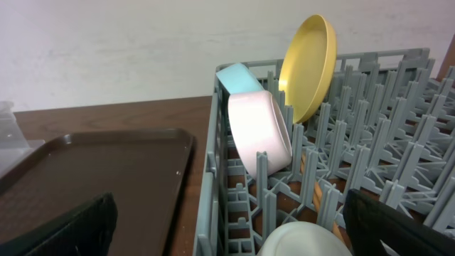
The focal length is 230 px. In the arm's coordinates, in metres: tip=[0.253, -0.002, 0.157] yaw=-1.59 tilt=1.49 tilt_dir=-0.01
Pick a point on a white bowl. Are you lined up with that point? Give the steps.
White bowl: at (258, 127)
Where the gripper would land if lowered vertically: below the image
Offset right in the image ~ 0.030 m
Offset up in the image ~ 0.159 m
Image right, in the arm's axes = (cos(yaw), sin(yaw)) = (cos(-1.59), sin(-1.59)) = (-0.019, -1.000)
Image up, in the arm's axes = (-sin(yaw), cos(yaw)) = (1.000, -0.019)
Move = offset right * image right + offset up * image up = 0.030 * (-0.019, -1.000) + 0.159 * (1.000, -0.019) = (0.158, -0.033) m
Goal = tip + move = (0.253, -0.002) + (0.158, -0.033) = (0.411, -0.035) m
Length of the move = sqrt(0.158**2 + (-0.033)**2) = 0.161 m
Lined up (within 0.02 m)? 0.161 >= 0.02, so no
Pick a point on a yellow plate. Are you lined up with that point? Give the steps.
Yellow plate: at (308, 64)
Where the gripper would land if lowered vertically: below the image
Offset right in the image ~ 0.139 m
Offset up in the image ~ 0.338 m
Image right, in the arm's axes = (cos(yaw), sin(yaw)) = (cos(-1.59), sin(-1.59)) = (-0.019, -1.000)
Image up, in the arm's axes = (-sin(yaw), cos(yaw)) = (1.000, -0.019)
Move = offset right * image right + offset up * image up = 0.139 * (-0.019, -1.000) + 0.338 * (1.000, -0.019) = (0.335, -0.145) m
Goal = tip + move = (0.253, -0.002) + (0.335, -0.145) = (0.588, -0.147) m
Length of the move = sqrt(0.335**2 + (-0.145)**2) = 0.365 m
Lined up (within 0.02 m)? 0.365 >= 0.02, so no
